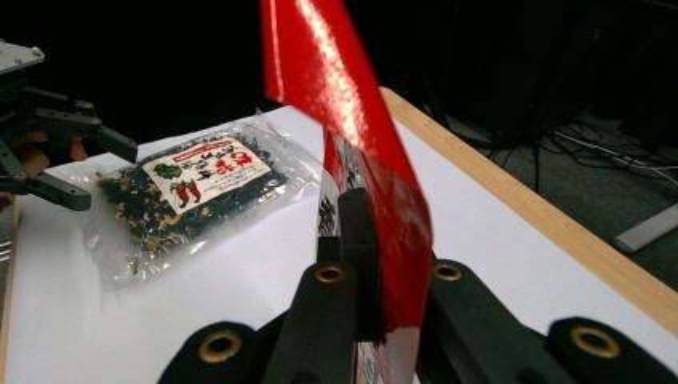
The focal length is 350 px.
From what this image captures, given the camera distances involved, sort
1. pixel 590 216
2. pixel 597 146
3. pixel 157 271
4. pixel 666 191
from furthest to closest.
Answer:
pixel 597 146 → pixel 666 191 → pixel 590 216 → pixel 157 271

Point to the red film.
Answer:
(384,199)

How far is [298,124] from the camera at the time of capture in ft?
1.773

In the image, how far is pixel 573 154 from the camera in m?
1.621

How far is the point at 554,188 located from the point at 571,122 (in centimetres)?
58.7

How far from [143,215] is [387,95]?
1.520 feet

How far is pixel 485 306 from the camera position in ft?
0.203

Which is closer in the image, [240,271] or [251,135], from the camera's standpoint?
[240,271]

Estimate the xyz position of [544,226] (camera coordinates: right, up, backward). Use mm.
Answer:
(253, -42, -425)

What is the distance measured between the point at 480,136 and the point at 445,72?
1.329 feet

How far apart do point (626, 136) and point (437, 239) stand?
192.4 cm

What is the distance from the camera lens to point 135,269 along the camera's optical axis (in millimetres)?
333

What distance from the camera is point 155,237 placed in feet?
1.162

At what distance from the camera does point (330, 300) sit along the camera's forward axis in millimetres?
64

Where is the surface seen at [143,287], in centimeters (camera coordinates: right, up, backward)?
(-18.8, -9.1, -33.2)

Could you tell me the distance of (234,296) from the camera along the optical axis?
328 millimetres

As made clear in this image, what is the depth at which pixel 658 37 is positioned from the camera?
1.481 meters
